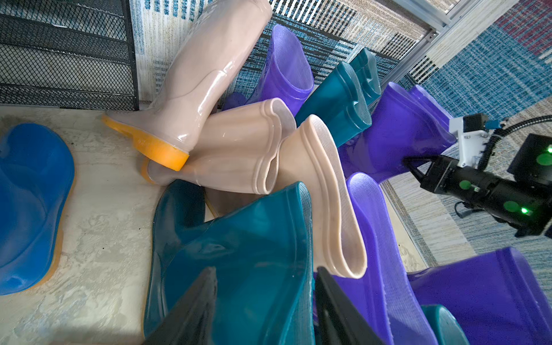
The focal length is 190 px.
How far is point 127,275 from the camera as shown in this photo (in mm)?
303

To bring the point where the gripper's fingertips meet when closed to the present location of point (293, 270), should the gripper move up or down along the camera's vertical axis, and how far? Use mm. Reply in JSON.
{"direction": "down", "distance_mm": 36}

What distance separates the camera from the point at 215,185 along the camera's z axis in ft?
0.886

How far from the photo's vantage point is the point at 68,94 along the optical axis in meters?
0.375

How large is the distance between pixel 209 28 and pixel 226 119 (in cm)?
12.6

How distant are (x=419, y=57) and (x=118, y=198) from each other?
0.912 meters

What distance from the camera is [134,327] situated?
0.278 m

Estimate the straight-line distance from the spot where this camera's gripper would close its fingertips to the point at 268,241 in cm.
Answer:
11.7

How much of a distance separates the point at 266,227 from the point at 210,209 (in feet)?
0.665

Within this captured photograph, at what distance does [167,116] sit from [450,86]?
78.7cm

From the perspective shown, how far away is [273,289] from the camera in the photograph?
0.164 meters

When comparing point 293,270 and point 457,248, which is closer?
point 293,270

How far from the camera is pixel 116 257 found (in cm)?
30.8

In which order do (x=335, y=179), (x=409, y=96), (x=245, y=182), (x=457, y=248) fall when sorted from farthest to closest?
1. (x=457, y=248)
2. (x=409, y=96)
3. (x=245, y=182)
4. (x=335, y=179)

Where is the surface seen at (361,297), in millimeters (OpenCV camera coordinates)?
(83, 106, 169)

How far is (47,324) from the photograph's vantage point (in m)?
0.249

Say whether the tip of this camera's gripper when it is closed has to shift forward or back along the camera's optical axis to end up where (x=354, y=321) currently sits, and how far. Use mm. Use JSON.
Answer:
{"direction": "back", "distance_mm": 31}

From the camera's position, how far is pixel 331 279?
0.085m

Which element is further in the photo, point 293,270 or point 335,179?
point 335,179

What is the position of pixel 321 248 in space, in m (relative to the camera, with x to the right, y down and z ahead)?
(0.051, 0.071, 0.181)

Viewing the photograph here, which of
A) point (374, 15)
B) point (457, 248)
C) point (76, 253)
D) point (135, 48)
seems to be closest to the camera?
point (76, 253)

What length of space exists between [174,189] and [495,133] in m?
0.570

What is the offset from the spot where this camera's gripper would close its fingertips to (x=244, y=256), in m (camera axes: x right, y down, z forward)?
(-0.025, 0.042, 0.119)

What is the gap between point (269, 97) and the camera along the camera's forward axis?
0.282 meters

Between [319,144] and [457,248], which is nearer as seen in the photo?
[319,144]

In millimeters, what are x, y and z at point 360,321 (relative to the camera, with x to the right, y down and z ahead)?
(32, 48, 64)

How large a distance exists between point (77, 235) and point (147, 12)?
0.371m
